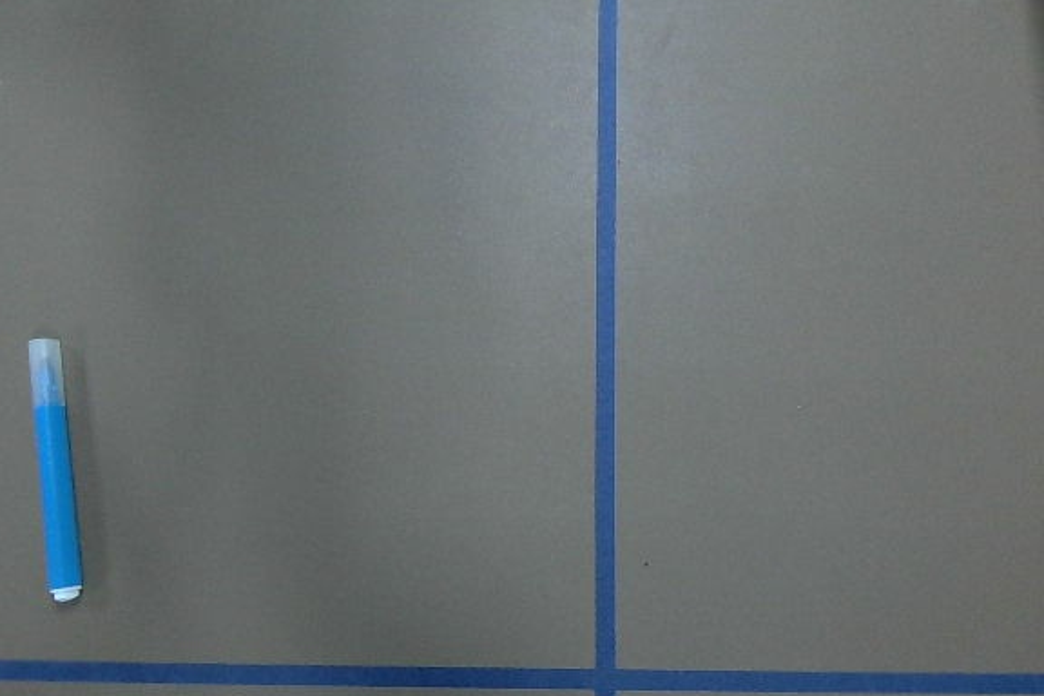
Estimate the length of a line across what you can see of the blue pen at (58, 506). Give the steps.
Real size ≈ 13.2 cm
Opposite edges: (45, 340), (66, 600)
Size in the image = √((66 − 45)² + (600 − 340)²) = 261 px
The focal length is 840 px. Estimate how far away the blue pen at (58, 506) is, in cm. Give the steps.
Depth = focal length × real size / size in the image = 840 × 13.2 / 261 = 42.5 cm
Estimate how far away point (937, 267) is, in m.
0.443
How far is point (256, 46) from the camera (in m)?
0.460
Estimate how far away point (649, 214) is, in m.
0.447
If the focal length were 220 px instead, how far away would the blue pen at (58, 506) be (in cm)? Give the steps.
Depth = focal length × real size / size in the image = 220 × 13.2 / 261 = 11.1 cm
